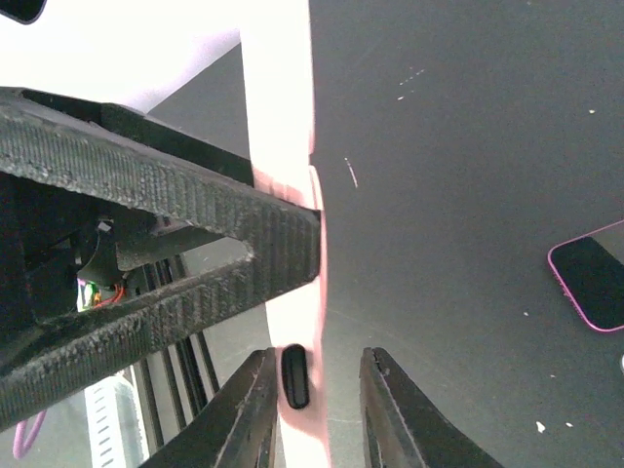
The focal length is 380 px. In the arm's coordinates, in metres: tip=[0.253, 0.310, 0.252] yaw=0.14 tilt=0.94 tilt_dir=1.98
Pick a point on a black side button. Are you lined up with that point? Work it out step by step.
Black side button: at (294, 375)
Spot straight below the gripper: (319, 367)
Error right in the picture ≈ -0.003 m
Error up in the picture ≈ -0.003 m
Picture right, in the arm's axes = (cos(yaw), sin(yaw)) = (cos(0.14), sin(0.14)) = (0.990, 0.140)
Picture up, in the arm's axes = (-sin(yaw), cos(yaw)) = (-0.140, 0.990)
Move = error right × picture right + error up × picture up = -0.003 × (0.990, 0.140) + (-0.003) × (-0.140, 0.990) = (-0.003, -0.003) m
Target = tip + move = (0.253, 0.310) + (-0.003, -0.003) = (0.250, 0.307) m
Distance to move = √((-0.003)² + (-0.003)²) = 0.004 m
Lined up (within 0.02 m)? 0.004 < 0.02, so yes
